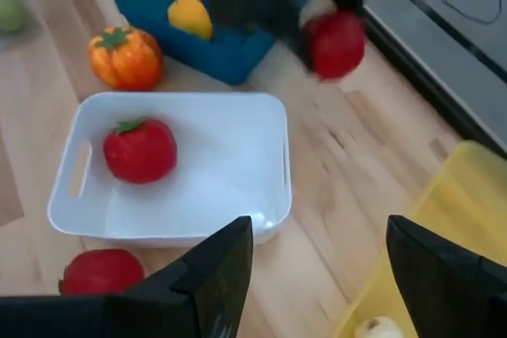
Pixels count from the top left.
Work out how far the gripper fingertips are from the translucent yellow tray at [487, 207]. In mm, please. 342 mm
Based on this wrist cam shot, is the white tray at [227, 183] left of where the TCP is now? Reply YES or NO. YES
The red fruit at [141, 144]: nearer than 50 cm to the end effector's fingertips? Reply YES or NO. YES
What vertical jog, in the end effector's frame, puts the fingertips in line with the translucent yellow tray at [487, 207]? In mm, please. Down: 109 mm
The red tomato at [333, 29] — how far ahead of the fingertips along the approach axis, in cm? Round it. 23 cm
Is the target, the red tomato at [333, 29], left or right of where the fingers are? Right
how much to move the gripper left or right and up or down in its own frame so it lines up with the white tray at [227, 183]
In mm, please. Left: 79 mm, down: 77 mm
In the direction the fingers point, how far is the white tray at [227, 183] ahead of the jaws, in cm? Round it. 23 cm
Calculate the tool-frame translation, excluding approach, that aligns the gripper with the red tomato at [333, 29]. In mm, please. Right: 31 mm, up: 80 mm
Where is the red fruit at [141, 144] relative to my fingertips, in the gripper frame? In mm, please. Left: 150 mm, down: 22 mm, forward: 197 mm
